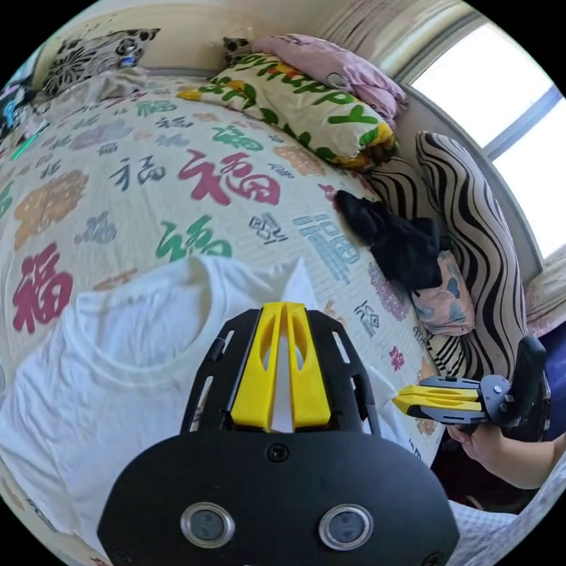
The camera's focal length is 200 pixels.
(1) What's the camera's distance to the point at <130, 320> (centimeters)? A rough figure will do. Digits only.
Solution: 20
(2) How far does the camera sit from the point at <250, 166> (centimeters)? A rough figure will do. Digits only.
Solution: 46
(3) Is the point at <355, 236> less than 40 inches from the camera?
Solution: Yes
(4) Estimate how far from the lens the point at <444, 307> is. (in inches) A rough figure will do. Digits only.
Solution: 18
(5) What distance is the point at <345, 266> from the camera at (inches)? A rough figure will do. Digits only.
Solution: 17
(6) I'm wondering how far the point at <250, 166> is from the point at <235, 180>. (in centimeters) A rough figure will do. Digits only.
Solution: 10
